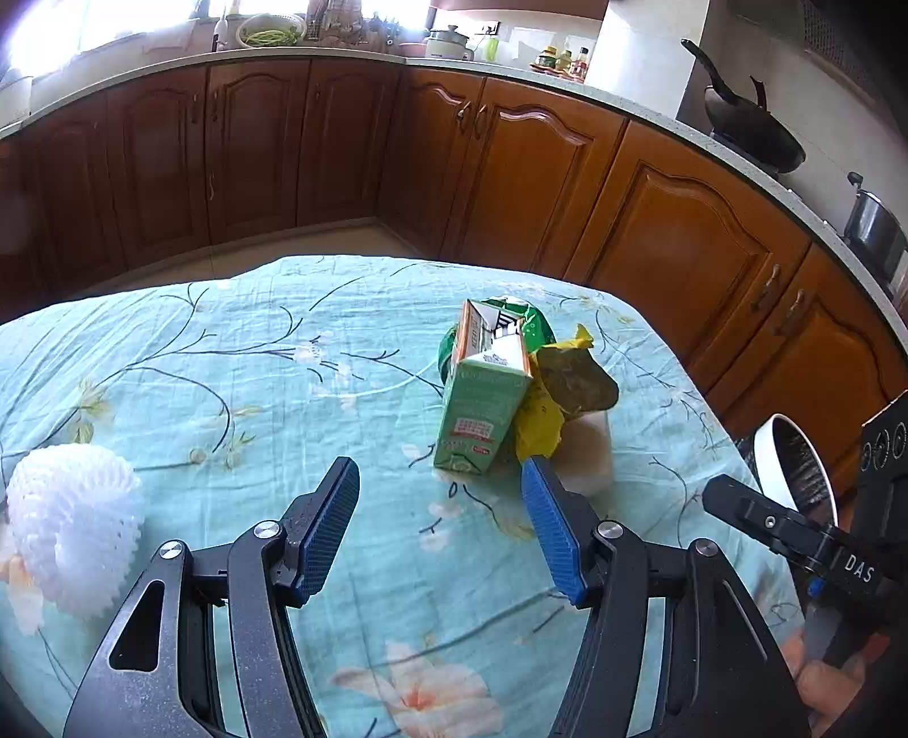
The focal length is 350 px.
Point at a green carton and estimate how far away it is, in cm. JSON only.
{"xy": [490, 377], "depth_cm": 14.1}
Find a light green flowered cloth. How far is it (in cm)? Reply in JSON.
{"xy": [231, 390], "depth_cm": 19.2}
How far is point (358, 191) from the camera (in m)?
1.250
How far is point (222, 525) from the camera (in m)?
0.138
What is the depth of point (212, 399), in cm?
18.4
